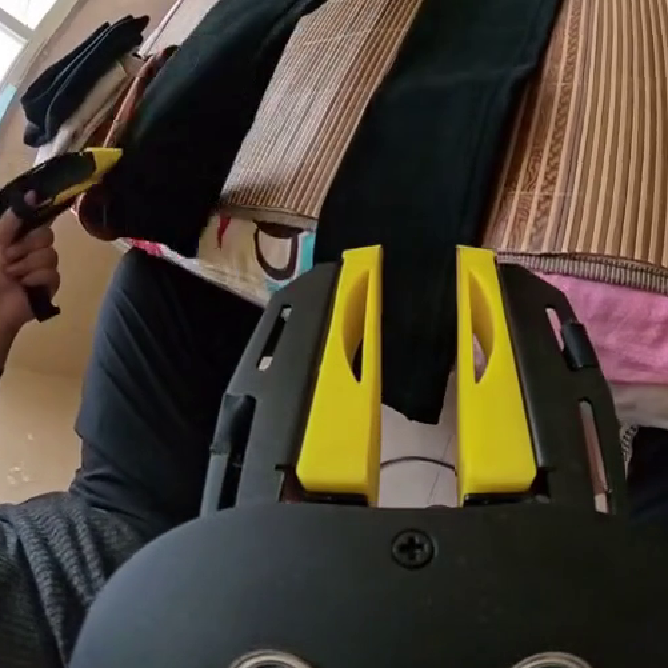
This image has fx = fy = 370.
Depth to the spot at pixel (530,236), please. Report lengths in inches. 8
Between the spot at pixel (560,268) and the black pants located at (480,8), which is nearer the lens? spot at pixel (560,268)
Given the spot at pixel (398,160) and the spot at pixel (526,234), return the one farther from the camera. spot at pixel (398,160)
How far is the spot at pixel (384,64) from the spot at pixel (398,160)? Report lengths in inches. 5
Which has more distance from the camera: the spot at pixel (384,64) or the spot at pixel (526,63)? spot at pixel (384,64)
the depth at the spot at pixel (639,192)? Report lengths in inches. 7
